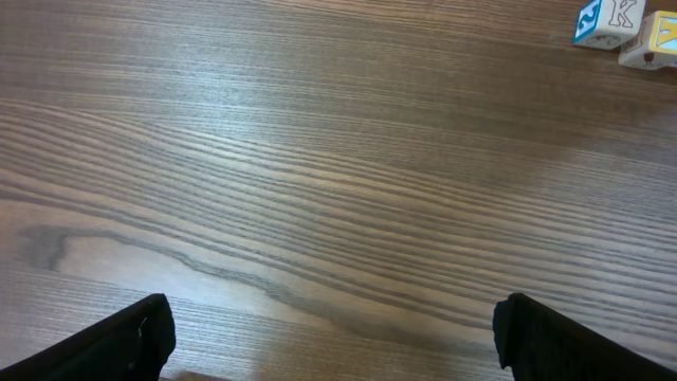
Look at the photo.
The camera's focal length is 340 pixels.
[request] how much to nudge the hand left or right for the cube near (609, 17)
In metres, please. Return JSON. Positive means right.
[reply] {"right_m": 0.199}
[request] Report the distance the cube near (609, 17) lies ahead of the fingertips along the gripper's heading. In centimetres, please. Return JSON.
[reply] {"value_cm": 21.0}
